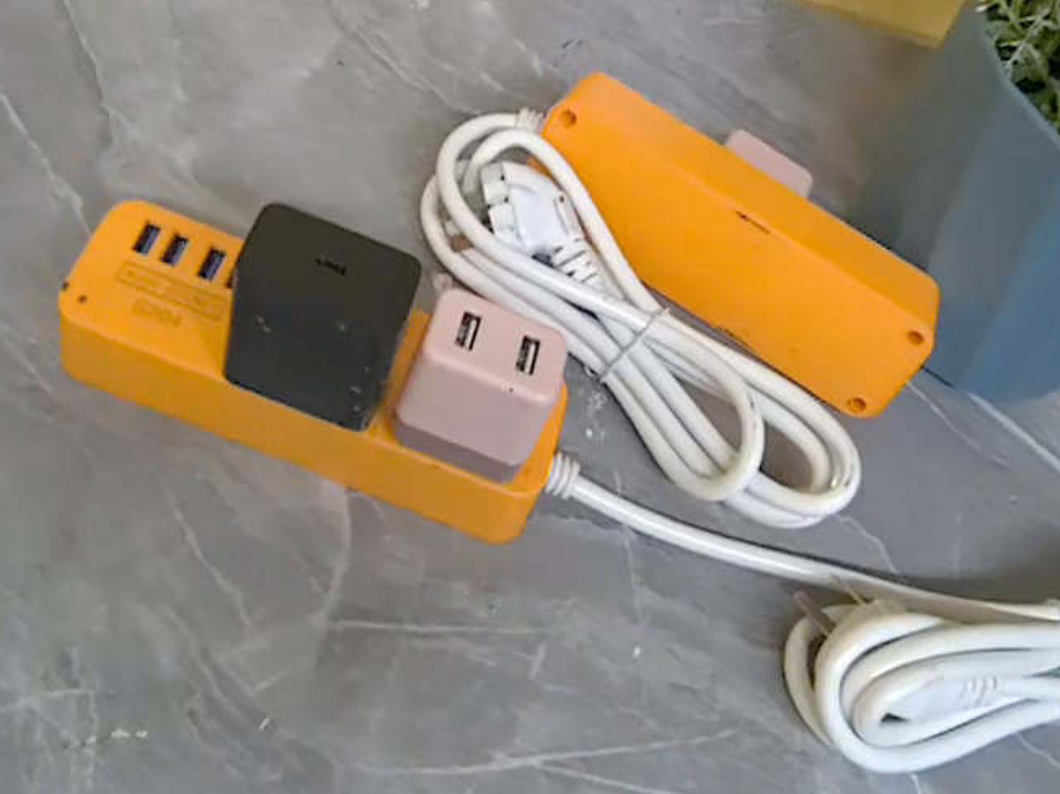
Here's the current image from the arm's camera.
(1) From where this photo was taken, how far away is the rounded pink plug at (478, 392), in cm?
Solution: 30.1 centimeters.
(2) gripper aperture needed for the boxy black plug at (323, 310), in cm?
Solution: 4.7 centimeters.
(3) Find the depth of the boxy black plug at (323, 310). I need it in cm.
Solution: 29.0 centimeters.
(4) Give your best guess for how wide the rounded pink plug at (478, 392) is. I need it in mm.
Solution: 39 millimeters.
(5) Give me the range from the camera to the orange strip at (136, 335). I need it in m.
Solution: 0.328 meters.
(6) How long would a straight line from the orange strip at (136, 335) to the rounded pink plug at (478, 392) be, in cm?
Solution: 10.8 centimeters.
